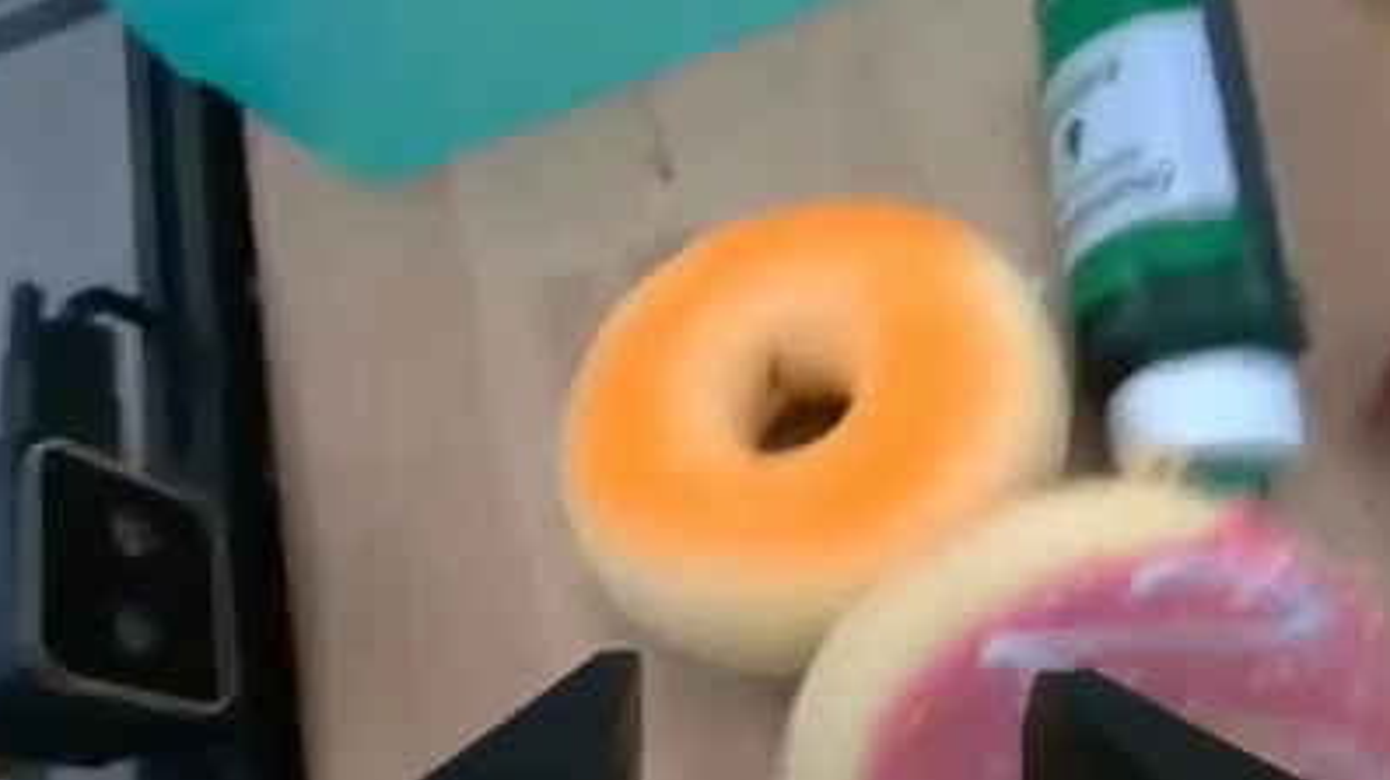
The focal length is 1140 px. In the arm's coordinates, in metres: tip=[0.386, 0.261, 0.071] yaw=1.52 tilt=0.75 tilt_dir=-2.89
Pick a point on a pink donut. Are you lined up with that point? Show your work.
Pink donut: pixel (936, 760)
Going straight down, the gripper lands at: (880, 738)
Offset right in the image: about 0.006 m
Offset up in the image: about -0.003 m
Image right, in the arm's axes = (cos(yaw), sin(yaw)) = (cos(1.52), sin(1.52)) = (0.051, 0.999)
Image up, in the arm's axes = (-sin(yaw), cos(yaw)) = (-0.999, 0.051)
Move = offset right * image right + offset up * image up = 0.006 * (0.051, 0.999) + (-0.003) * (-0.999, 0.051) = (0.003, 0.006) m
Goal = tip + move = (0.386, 0.261) + (0.003, 0.006) = (0.389, 0.267) m
Length of the move = sqrt(0.003^2 + 0.006^2) = 0.007 m
Lined up (within 0.02 m)? 0.007 < 0.02, so yes
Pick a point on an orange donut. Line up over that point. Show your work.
Orange donut: pixel (810, 428)
Going straight down, the gripper lands at: (880, 738)
Offset right in the image: about -0.015 m
Offset up in the image: about 0.058 m
Image right, in the arm's axes = (cos(yaw), sin(yaw)) = (cos(1.52), sin(1.52)) = (0.051, 0.999)
Image up, in the arm's axes = (-sin(yaw), cos(yaw)) = (-0.999, 0.051)
Move = offset right * image right + offset up * image up = -0.015 * (0.051, 0.999) + 0.058 * (-0.999, 0.051) = (-0.059, -0.012) m
Goal = tip + move = (0.386, 0.261) + (-0.059, -0.012) = (0.327, 0.249) m
Length of the move = sqrt((-0.059)^2 + (-0.012)^2) = 0.060 m
Lined up before moving (within 0.02 m)? 0.060 >= 0.02, so no
